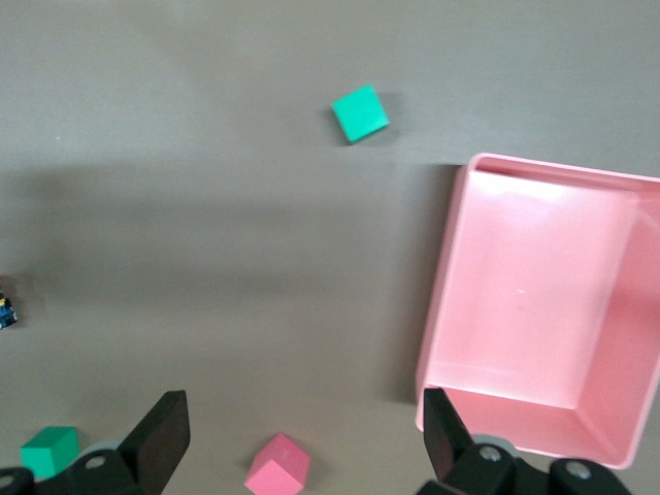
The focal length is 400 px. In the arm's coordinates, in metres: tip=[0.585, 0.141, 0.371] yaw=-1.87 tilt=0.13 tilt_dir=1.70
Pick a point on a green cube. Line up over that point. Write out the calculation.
Green cube: at (361, 113)
Spot straight below the gripper: (354, 246)
Gap right in the picture: about 0.011 m
Gap up in the picture: about 0.160 m
Picture right, in the arm's axes = (cos(yaw), sin(yaw)) = (cos(-1.87), sin(-1.87)) = (-0.295, -0.956)
Picture up, in the arm's axes = (-sin(yaw), cos(yaw)) = (0.956, -0.295)
Move = gap right * picture right + gap up * picture up = 0.011 * (-0.295, -0.956) + 0.160 * (0.956, -0.295) = (0.150, -0.058) m
New position = tip + move = (0.585, 0.141) + (0.150, -0.058) = (0.735, 0.083) m
Distance to move = sqrt(0.150^2 + (-0.058)^2) = 0.161 m
Lined up before the move (within 0.02 m)? 0.161 >= 0.02, so no
